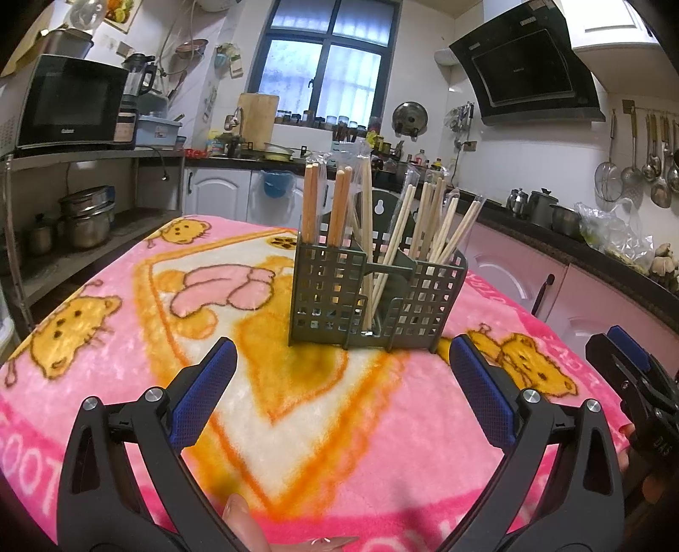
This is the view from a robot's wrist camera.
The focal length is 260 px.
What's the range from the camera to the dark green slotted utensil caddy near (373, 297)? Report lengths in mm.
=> 273
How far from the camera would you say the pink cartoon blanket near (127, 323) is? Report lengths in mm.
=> 217
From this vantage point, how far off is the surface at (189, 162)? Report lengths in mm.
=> 1254
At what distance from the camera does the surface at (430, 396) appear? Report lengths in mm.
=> 218
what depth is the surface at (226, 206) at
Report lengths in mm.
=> 1406
